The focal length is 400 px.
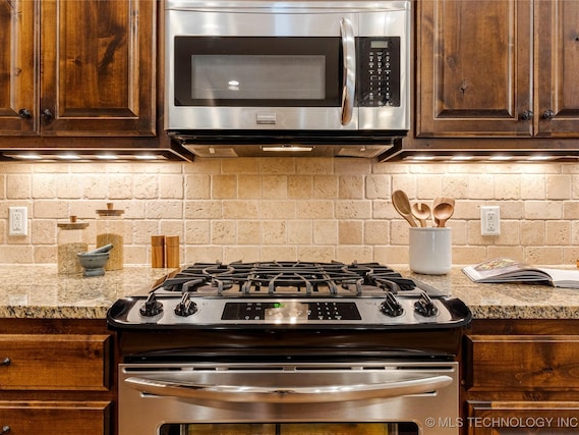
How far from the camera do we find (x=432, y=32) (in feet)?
4.35

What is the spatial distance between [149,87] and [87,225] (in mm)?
595

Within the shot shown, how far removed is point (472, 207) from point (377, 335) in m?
0.98

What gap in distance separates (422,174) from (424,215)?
9.5 inches

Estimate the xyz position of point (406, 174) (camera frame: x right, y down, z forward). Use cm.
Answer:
(49, -18, 167)

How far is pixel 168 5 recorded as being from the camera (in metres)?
1.26

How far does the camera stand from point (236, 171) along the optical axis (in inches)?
66.0

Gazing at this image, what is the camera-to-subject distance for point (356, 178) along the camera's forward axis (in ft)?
5.51

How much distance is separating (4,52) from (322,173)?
1.20 m

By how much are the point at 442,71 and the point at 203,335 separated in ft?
3.64

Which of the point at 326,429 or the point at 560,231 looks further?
the point at 560,231

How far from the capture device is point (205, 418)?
0.94 metres

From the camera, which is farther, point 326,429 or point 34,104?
point 34,104

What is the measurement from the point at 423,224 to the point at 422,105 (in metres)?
0.45

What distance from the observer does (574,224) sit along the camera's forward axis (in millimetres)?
1668

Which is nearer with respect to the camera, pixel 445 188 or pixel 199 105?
pixel 199 105

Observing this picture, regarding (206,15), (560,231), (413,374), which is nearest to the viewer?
(413,374)

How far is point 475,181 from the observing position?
1671 mm

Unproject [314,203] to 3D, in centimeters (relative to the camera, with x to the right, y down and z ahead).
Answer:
(11, -6, 168)

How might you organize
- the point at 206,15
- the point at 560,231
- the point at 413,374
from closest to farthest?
the point at 413,374 → the point at 206,15 → the point at 560,231

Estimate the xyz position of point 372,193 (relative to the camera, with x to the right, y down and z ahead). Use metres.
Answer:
(0.35, -0.10, 1.68)

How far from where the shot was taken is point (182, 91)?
49.8 inches

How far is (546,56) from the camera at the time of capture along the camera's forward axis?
132 centimetres
